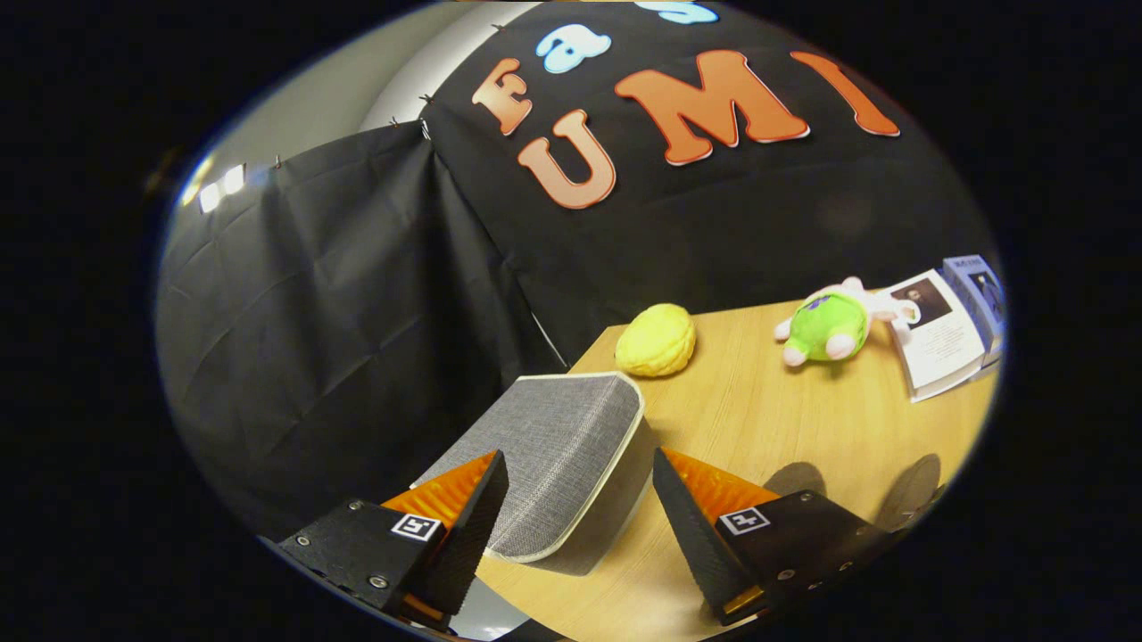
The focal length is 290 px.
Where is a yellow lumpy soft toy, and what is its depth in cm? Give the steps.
Location: (657, 340)
Opposite edges: (616, 341), (696, 341)
Size in the image = 696 - 616 = 80 px
True size ~ 15.5 cm
Distance = focal length * true size / size in the image = 290 * 15.5 / 80 = 56.2 cm
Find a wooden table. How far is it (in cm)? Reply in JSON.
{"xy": [803, 420], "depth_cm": 29.7}
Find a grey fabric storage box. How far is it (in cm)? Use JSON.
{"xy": [553, 456], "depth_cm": 26.3}
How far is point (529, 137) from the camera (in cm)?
70.6
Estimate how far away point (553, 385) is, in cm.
38.0
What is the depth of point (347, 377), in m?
0.663
